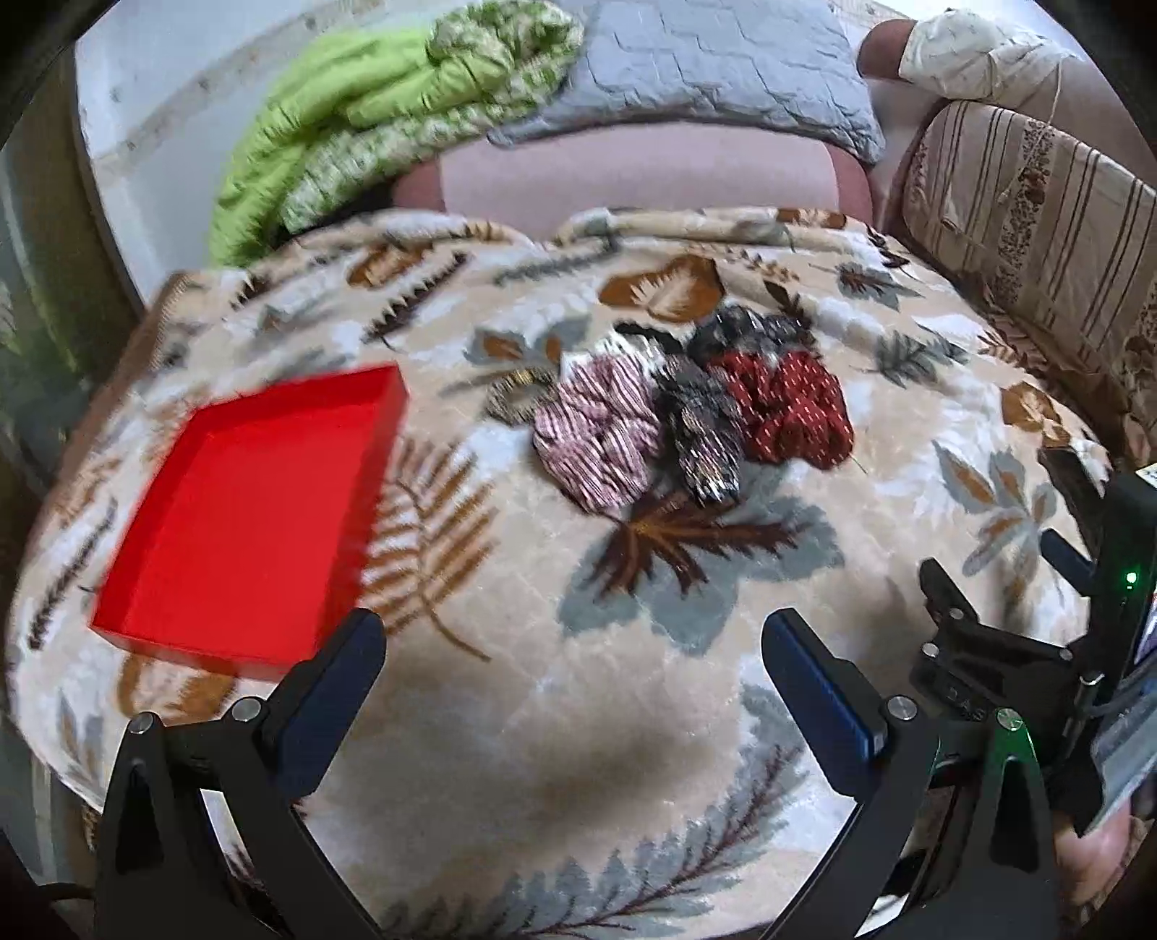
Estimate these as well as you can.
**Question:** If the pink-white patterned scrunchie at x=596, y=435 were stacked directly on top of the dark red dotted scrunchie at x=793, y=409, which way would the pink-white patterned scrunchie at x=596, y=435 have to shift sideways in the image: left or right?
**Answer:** right

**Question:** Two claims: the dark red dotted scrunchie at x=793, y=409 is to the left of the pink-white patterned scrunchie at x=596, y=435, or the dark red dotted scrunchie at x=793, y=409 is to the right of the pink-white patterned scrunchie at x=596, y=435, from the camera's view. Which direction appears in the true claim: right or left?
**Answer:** right

